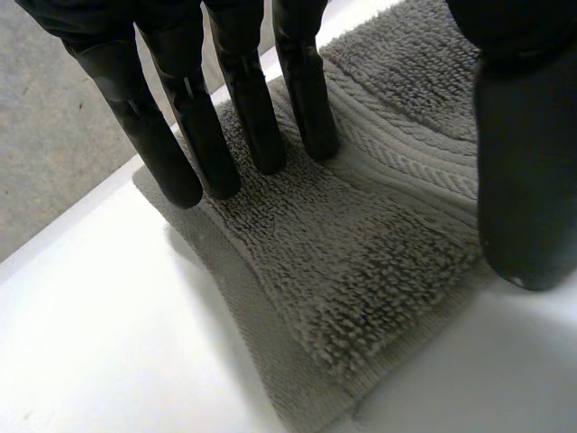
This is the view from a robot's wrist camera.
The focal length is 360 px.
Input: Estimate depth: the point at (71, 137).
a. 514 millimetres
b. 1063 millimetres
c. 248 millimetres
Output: a
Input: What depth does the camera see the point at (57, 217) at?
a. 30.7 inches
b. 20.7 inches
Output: b
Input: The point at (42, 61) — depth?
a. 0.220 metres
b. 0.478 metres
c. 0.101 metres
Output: b
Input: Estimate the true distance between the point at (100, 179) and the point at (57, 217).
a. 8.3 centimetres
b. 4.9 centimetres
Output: a
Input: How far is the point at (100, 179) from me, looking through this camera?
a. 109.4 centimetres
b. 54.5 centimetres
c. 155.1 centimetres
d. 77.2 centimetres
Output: b
